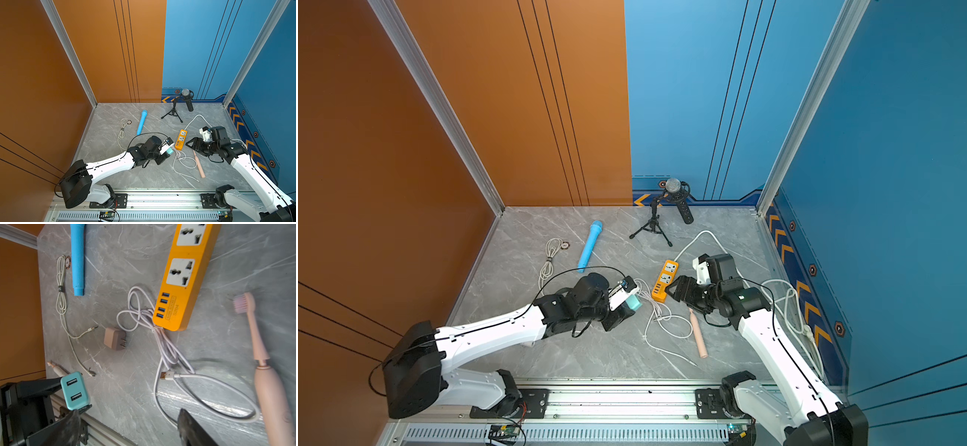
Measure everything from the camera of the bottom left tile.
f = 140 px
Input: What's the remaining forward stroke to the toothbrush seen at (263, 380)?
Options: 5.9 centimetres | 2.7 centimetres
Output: 5.9 centimetres
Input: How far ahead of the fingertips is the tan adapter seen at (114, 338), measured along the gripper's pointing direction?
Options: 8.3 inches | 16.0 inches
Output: 8.3 inches
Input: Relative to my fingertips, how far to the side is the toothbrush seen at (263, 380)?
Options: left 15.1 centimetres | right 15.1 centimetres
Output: right 15.1 centimetres
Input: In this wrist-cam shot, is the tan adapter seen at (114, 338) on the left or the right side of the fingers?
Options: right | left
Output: left
